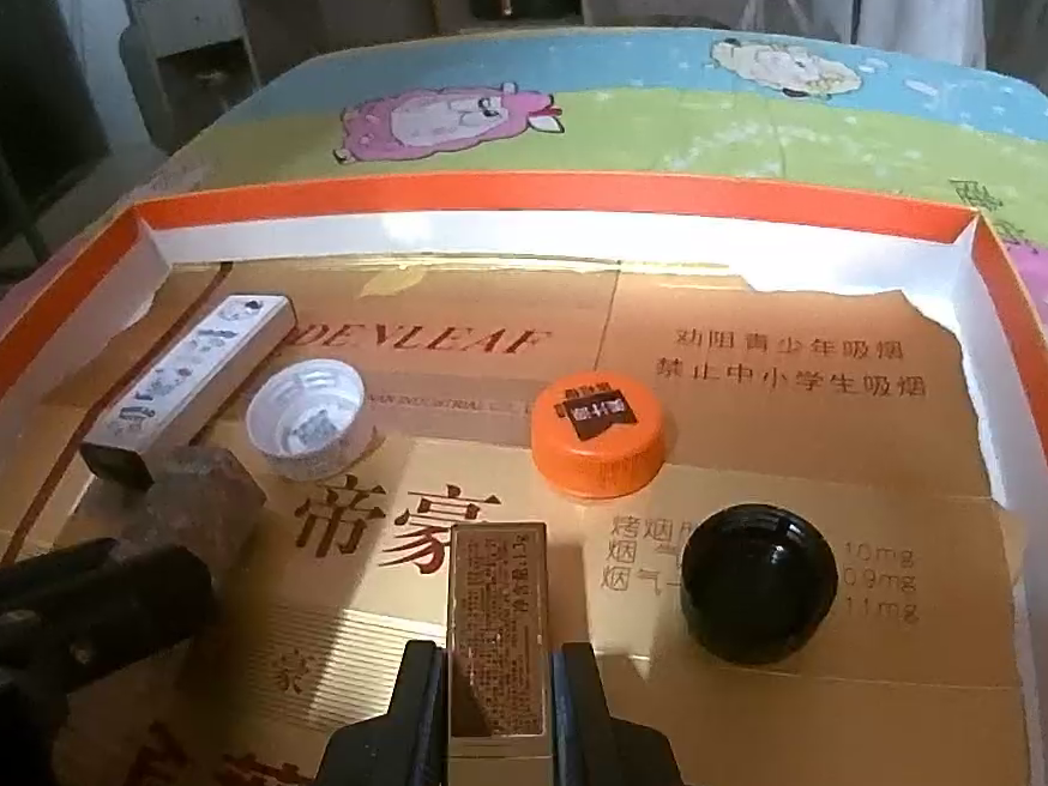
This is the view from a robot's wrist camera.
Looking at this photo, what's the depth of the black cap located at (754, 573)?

13.1 cm

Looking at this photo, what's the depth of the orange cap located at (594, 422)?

15.6 cm

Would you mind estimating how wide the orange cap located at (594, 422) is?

2.8 cm

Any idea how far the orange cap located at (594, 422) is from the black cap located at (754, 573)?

4.8 cm

